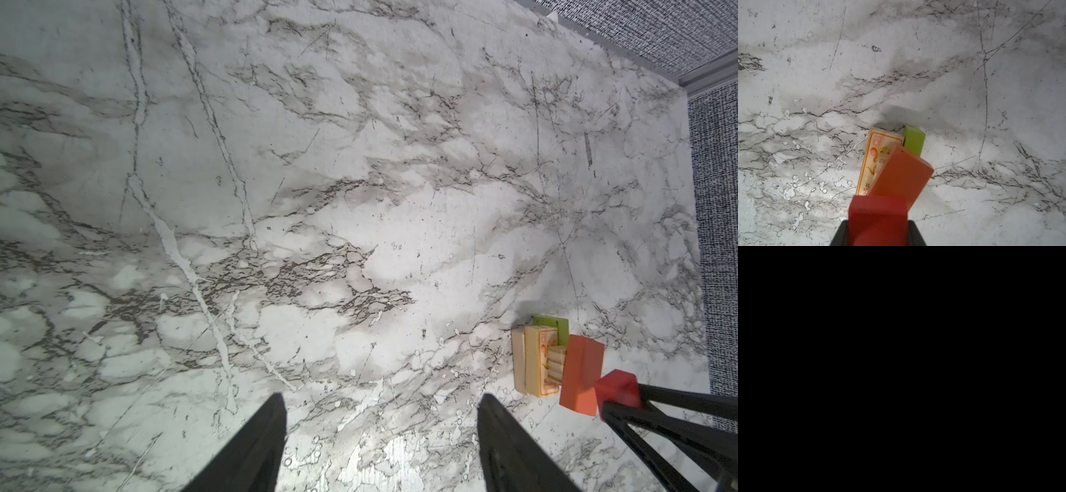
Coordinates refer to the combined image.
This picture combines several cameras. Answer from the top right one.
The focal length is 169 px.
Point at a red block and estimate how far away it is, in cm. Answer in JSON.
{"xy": [878, 242], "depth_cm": 8.7}
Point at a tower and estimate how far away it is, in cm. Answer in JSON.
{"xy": [900, 177], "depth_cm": 11.3}
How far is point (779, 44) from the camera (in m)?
0.163
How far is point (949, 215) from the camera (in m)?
0.176
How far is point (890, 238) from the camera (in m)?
0.087
